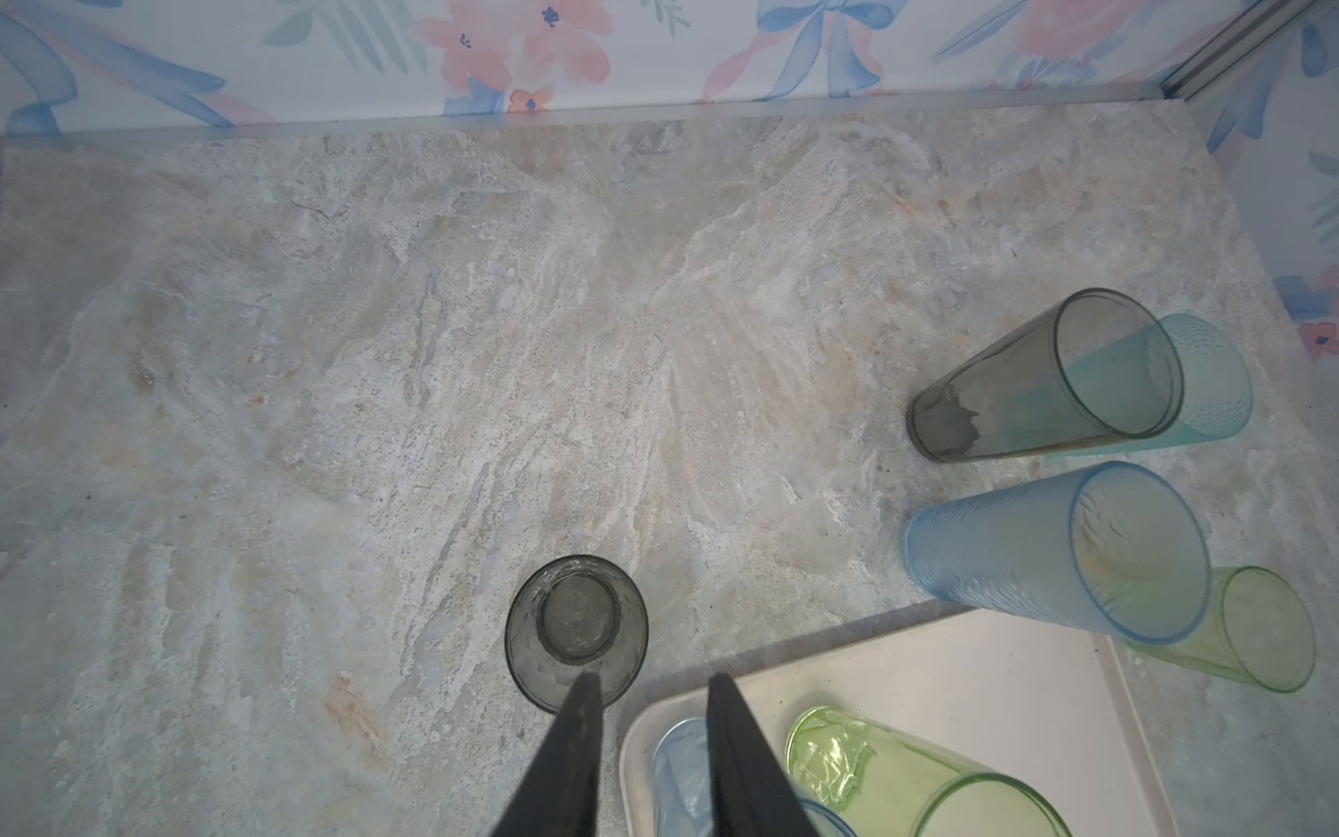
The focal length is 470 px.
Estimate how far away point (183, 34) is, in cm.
31.6
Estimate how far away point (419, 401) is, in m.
0.333
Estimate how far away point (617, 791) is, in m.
0.296
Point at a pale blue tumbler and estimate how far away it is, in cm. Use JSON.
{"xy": [1011, 545], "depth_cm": 26.2}
